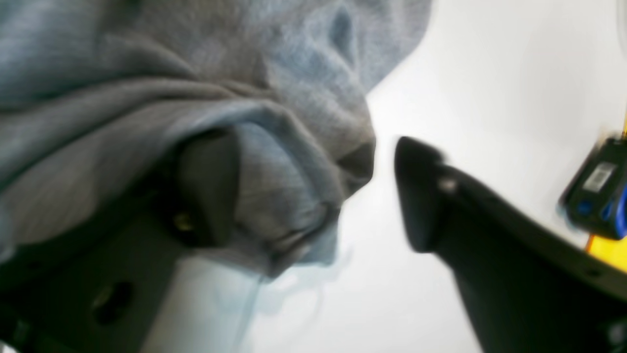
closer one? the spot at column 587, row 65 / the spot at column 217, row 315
the spot at column 217, row 315
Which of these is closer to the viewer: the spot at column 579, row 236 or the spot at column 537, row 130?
the spot at column 537, row 130
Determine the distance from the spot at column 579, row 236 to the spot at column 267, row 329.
334mm
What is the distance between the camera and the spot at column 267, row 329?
190mm
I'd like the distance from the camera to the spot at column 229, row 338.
183mm
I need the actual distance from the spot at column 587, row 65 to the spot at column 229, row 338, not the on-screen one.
359mm
